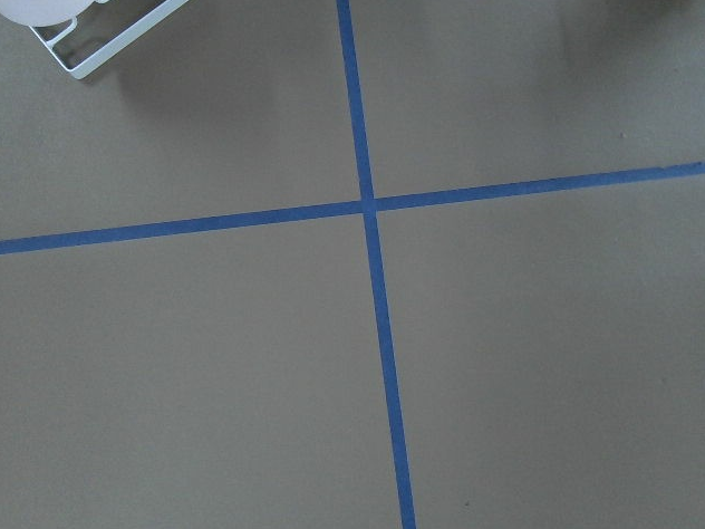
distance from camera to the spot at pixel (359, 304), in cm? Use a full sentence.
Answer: The camera is separated from the spot at pixel (359, 304) by 38.1cm.
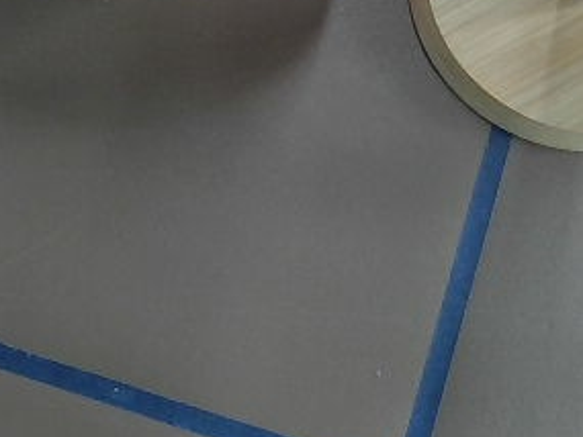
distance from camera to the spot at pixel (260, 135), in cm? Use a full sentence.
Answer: The camera is separated from the spot at pixel (260, 135) by 40.8cm.
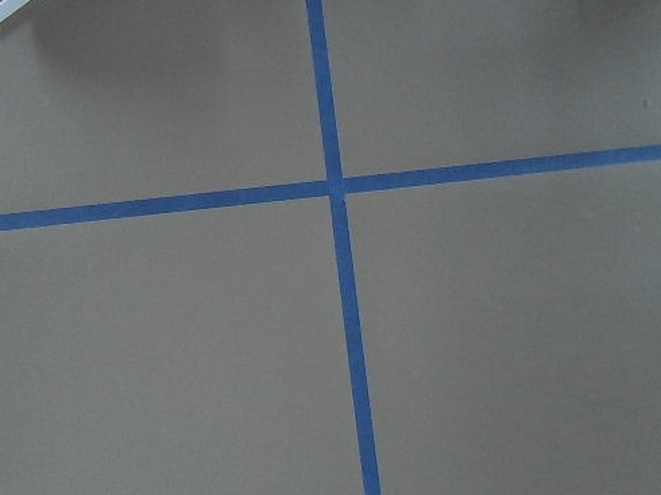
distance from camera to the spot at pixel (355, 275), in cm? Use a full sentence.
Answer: The camera is separated from the spot at pixel (355, 275) by 38.2cm.
